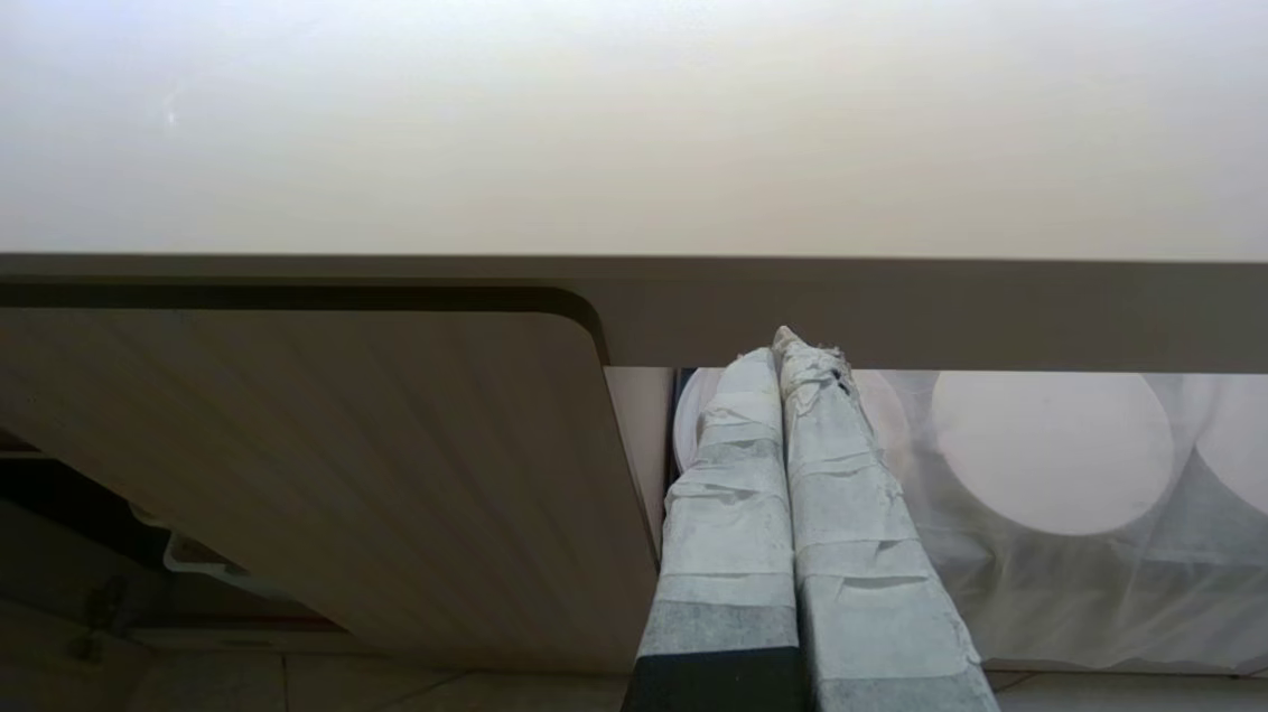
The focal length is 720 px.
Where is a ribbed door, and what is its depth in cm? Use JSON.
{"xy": [371, 448], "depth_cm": 46.1}
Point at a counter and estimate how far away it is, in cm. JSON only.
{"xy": [717, 124], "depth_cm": 35.3}
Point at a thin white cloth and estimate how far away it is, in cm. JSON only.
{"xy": [1119, 593], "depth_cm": 71.9}
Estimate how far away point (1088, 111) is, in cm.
35.9
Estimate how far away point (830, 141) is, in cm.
34.7
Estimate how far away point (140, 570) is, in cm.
102.6
